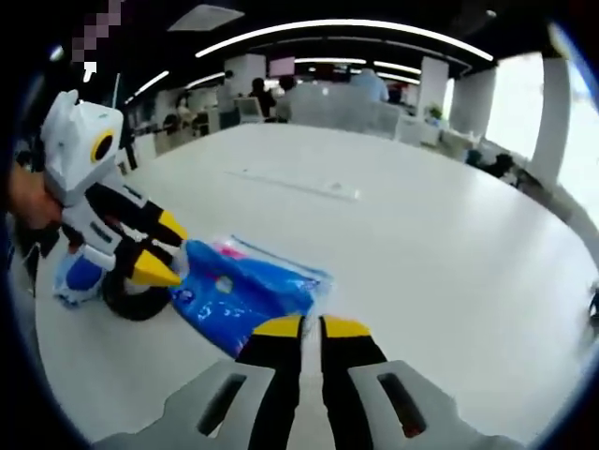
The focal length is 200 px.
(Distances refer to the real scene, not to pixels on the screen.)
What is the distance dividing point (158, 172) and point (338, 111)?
0.947 metres

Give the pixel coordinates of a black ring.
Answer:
[131, 298]

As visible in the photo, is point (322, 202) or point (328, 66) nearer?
point (322, 202)

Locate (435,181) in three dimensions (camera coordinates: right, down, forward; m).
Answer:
(0.314, -0.116, 0.408)

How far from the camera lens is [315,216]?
27.4 cm

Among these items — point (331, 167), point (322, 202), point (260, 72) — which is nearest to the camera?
point (322, 202)

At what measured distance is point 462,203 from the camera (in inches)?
13.05

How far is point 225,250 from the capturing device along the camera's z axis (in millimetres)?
203

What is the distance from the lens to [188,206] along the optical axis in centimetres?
29.0

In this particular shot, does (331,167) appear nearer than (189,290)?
No

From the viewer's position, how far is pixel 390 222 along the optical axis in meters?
0.268

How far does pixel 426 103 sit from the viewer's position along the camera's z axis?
3.690 m

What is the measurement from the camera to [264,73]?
3995mm

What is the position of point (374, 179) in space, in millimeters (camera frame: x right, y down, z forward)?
(136, -100, 382)

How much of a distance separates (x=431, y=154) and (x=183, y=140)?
4929 millimetres

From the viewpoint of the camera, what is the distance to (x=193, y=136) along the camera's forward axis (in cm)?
366.2

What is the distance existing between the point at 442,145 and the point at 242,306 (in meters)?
5.451

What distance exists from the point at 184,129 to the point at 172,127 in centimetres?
107.4

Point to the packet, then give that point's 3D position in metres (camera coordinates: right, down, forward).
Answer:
(239, 295), at (-0.058, 0.056, 0.153)
